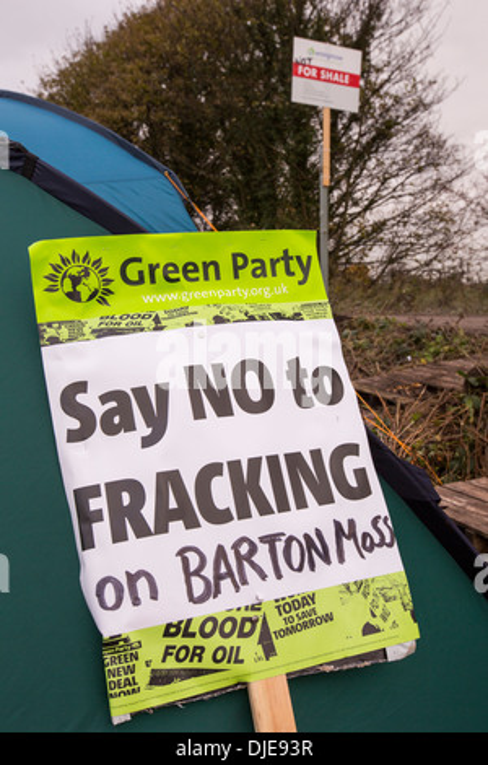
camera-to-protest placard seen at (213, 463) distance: 106.1 cm
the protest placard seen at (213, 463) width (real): 37.6 cm
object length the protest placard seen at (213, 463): 57.0 cm
